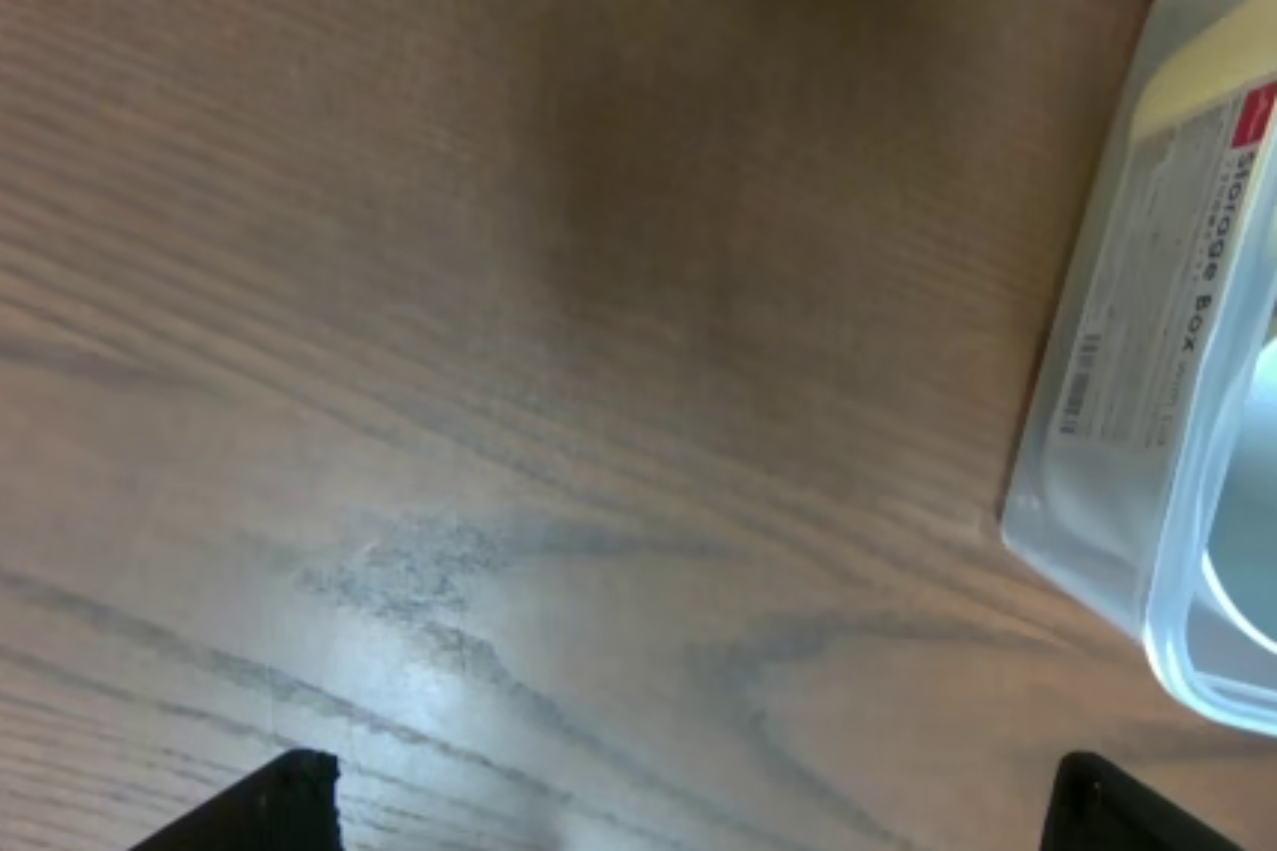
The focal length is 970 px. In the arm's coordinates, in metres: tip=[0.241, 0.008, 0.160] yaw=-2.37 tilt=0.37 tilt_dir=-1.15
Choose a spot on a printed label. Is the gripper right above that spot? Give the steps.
Printed label: pixel (1144, 326)
Going straight down, the gripper lands at: (592, 517)
Offset right in the picture: about 0.122 m
Offset up in the picture: about 0.052 m
Picture right, in the arm's axes = (cos(yaw), sin(yaw)) = (cos(-2.37), sin(-2.37)) = (-0.717, -0.697)
Picture up, in the arm's axes = (-sin(yaw), cos(yaw)) = (0.697, -0.717)
Move = offset right * picture right + offset up * picture up = 0.122 * (-0.717, -0.697) + 0.052 * (0.697, -0.717) = (-0.051, -0.122) m
Target = tip + move = (0.241, 0.008) + (-0.051, -0.122) = (0.190, -0.114) m
Length of the move = sqrt((-0.051)^2 + (-0.122)^2) = 0.132 m
Lined up (within 0.02 m)? 0.132 >= 0.02, so no
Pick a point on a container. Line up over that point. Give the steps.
Container: pixel (1224, 132)
Going straight down, the gripper lands at: (592, 517)
Offset right in the picture: about 0.127 m
Offset up in the picture: about 0.092 m
Picture right, in the arm's axes = (cos(yaw), sin(yaw)) = (cos(-2.37), sin(-2.37)) = (-0.717, -0.697)
Picture up, in the arm's axes = (-sin(yaw), cos(yaw)) = (0.697, -0.717)
Move = offset right * picture right + offset up * picture up = 0.127 * (-0.717, -0.697) + 0.092 * (0.697, -0.717) = (-0.027, -0.154) m
Target = tip + move = (0.241, 0.008) + (-0.027, -0.154) = (0.214, -0.146) m
Length of the move = sqrt((-0.027)^2 + (-0.154)^2) = 0.156 m
Lined up already (within 0.02 m)? 0.156 >= 0.02, so no
